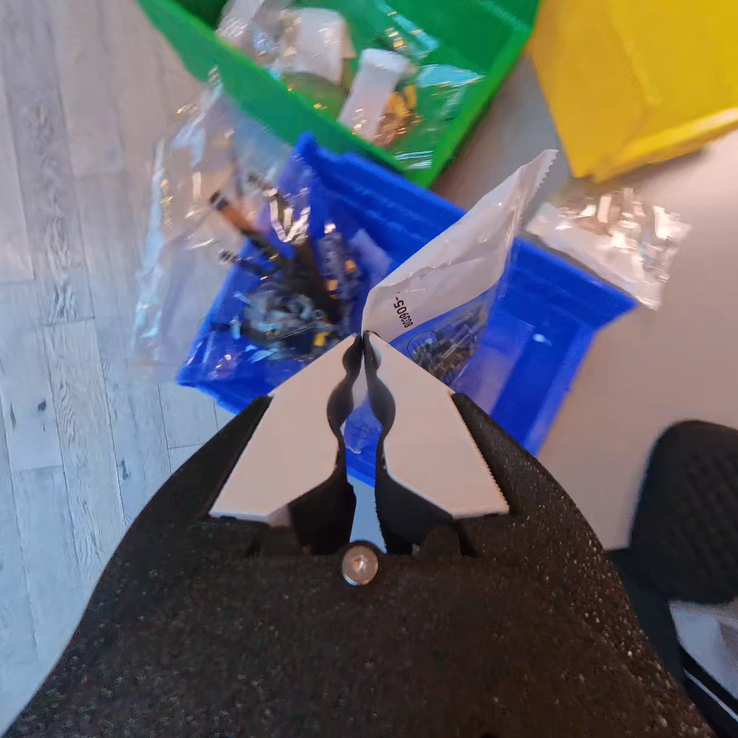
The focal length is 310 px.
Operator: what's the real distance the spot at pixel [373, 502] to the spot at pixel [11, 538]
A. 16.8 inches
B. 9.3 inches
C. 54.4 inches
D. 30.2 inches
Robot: C
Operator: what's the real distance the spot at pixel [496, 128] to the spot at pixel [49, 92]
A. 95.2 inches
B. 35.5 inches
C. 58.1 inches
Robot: C
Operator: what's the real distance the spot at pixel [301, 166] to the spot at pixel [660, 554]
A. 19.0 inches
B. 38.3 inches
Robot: A
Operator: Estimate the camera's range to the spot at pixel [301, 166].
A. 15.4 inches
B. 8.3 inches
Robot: B
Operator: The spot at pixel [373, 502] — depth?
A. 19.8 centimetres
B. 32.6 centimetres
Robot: B
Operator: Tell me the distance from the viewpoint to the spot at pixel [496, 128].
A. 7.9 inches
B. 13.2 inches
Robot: B
